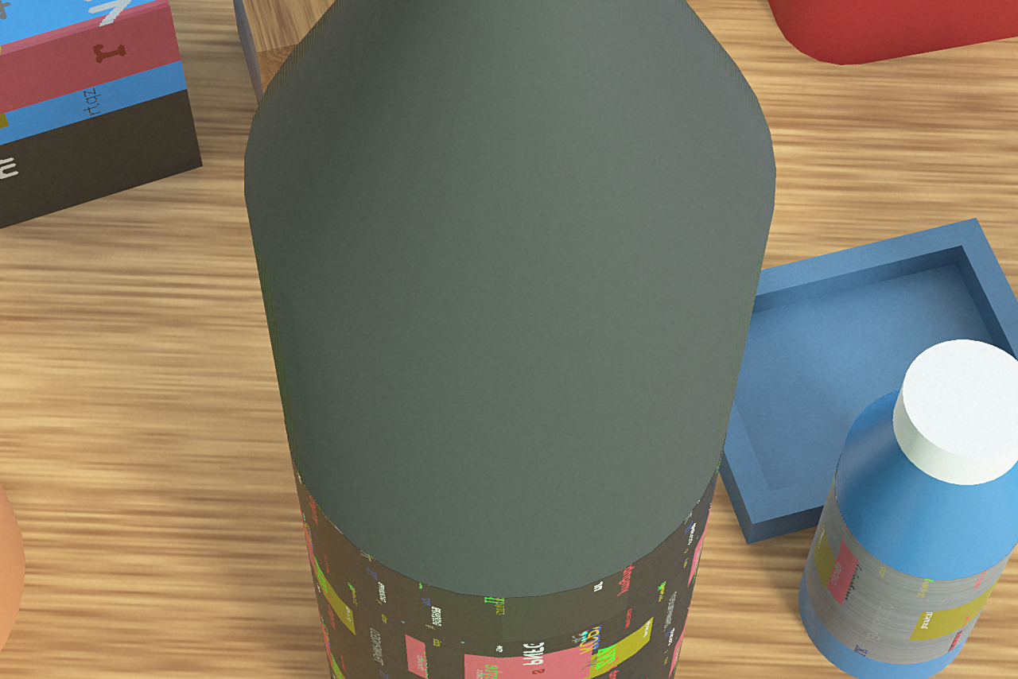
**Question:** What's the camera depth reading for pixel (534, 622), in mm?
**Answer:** 389 mm

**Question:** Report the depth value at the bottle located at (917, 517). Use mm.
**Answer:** 462 mm

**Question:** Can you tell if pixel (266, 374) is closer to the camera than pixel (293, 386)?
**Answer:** No

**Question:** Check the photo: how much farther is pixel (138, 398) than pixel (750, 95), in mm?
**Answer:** 241 mm

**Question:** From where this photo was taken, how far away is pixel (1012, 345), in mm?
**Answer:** 574 mm

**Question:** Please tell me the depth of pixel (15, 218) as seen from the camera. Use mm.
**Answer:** 604 mm

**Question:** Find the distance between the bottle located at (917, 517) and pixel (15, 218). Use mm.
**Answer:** 290 mm

